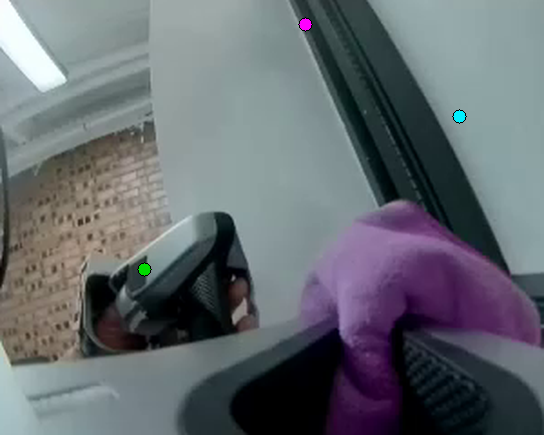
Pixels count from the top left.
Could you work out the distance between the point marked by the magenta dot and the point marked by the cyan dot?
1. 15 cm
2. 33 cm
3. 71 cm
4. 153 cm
2
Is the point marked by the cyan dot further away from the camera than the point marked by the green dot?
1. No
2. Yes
2
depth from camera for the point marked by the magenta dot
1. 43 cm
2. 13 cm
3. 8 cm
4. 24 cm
1
